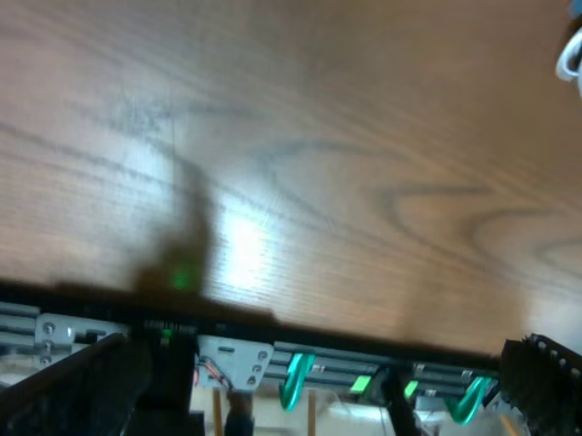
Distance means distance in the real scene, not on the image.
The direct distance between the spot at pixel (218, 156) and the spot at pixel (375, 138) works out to 123 mm.
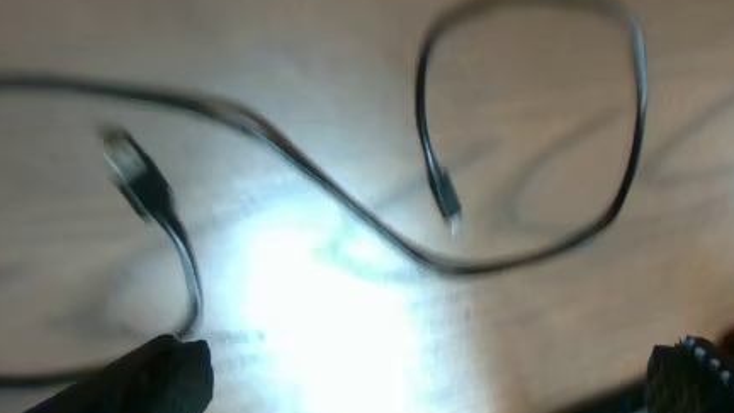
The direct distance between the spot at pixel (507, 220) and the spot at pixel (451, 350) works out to 84 mm.
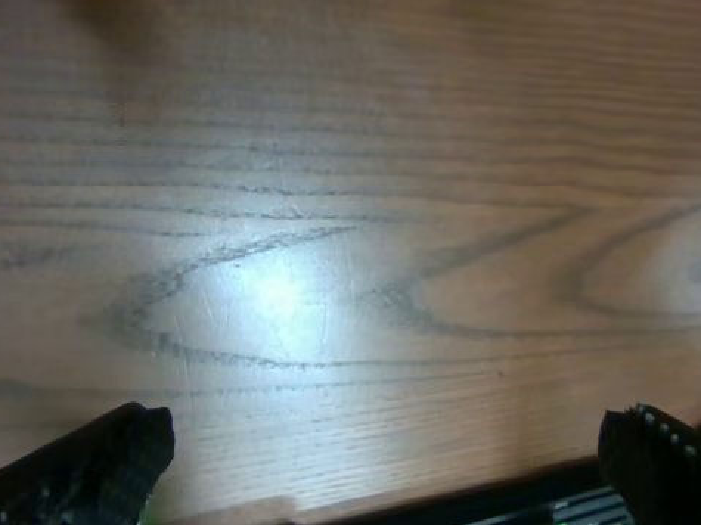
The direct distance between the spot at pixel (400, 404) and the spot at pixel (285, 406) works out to 61 mm.
